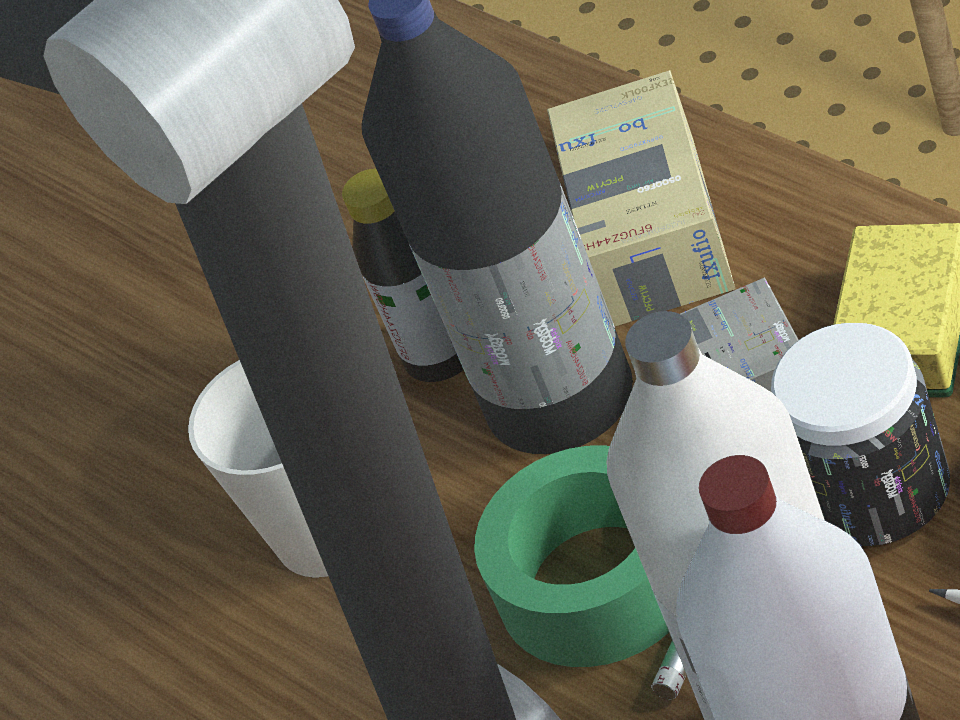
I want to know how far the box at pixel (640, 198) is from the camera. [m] approx. 1.83 m
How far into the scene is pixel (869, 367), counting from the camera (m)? approx. 1.65 m
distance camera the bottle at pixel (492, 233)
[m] approx. 1.68 m
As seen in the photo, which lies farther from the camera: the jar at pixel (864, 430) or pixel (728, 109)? pixel (728, 109)
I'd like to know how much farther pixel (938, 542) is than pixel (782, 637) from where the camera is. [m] approx. 0.33 m
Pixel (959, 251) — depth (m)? approx. 1.77 m
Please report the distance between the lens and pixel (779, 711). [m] approx. 1.38 m
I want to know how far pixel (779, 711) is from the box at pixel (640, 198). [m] approx. 0.51 m
